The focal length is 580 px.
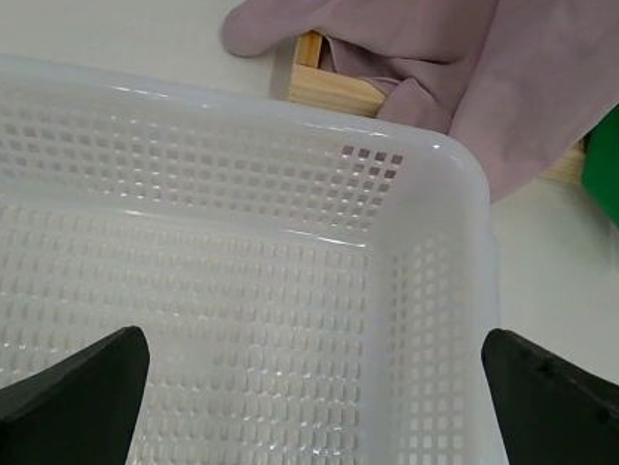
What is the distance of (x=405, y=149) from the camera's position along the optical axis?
35.0cm

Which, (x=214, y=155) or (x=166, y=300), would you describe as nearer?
(x=214, y=155)

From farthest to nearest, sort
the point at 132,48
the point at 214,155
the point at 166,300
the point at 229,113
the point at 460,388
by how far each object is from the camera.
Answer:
the point at 132,48 → the point at 166,300 → the point at 214,155 → the point at 229,113 → the point at 460,388

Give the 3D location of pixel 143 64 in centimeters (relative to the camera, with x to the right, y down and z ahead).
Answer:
(-12.7, -12.8, 45.5)

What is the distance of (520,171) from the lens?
372 millimetres

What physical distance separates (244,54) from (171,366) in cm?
24.7

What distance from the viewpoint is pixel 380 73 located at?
459 mm

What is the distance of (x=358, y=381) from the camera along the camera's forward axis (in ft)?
1.28

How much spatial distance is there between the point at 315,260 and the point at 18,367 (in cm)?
20.4

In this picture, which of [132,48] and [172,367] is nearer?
[172,367]

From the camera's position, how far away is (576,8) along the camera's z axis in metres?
0.31

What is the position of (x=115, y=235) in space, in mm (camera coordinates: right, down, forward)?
(-132, 2, 397)

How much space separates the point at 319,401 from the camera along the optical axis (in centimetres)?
38.0

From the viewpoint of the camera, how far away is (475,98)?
1.173 feet

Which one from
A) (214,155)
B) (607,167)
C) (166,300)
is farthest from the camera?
(607,167)

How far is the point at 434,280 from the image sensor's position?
35.5cm

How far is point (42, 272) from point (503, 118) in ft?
1.01

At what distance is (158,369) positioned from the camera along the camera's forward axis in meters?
0.37

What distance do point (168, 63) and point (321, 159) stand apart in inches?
6.92

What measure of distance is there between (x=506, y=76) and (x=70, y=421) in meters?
0.32

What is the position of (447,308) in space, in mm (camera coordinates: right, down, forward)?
(81, 45, 336)

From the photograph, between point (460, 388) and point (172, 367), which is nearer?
point (460, 388)

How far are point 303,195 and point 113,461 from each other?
276 mm
